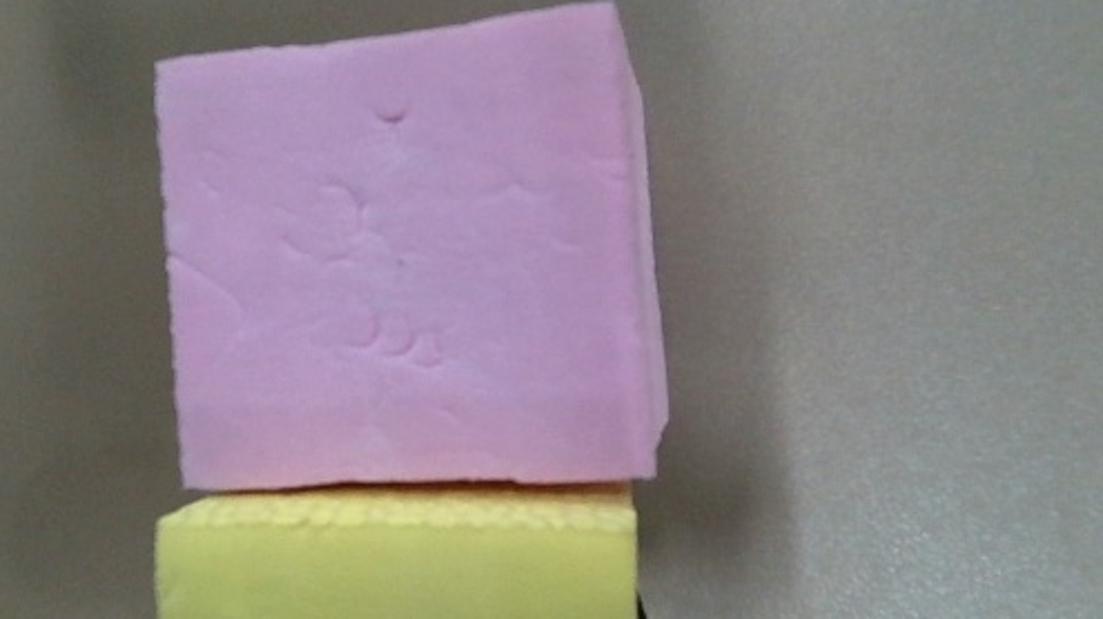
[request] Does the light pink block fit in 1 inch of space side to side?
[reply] no
